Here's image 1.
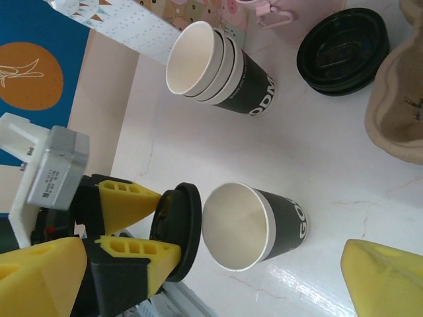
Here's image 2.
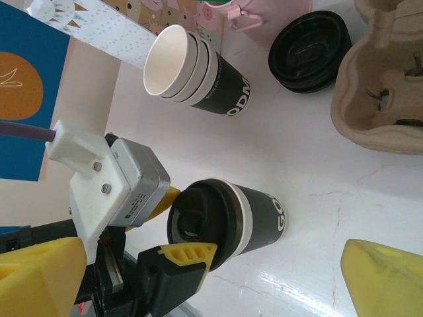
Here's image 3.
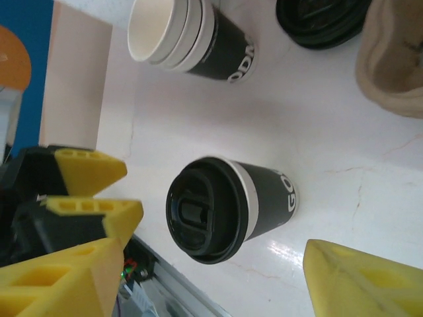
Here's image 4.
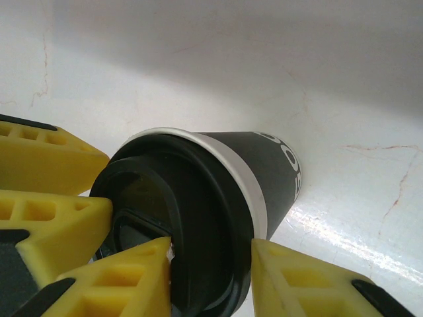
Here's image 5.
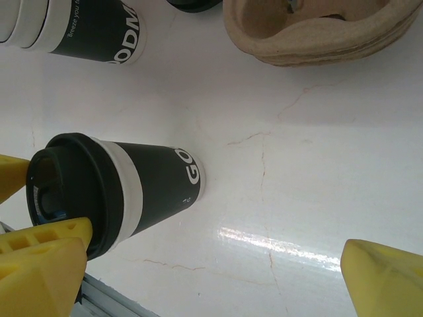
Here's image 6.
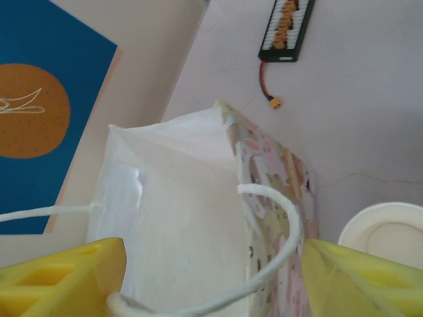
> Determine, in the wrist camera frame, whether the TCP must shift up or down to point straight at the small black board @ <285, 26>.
up
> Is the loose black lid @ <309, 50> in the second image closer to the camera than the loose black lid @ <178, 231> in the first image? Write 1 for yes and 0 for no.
0
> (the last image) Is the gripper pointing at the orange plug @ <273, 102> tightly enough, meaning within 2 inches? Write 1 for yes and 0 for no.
0
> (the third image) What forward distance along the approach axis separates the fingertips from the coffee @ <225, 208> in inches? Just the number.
3.6
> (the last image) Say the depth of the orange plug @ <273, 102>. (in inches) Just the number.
16.9
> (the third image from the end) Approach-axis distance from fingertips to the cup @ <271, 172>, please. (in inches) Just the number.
1.8
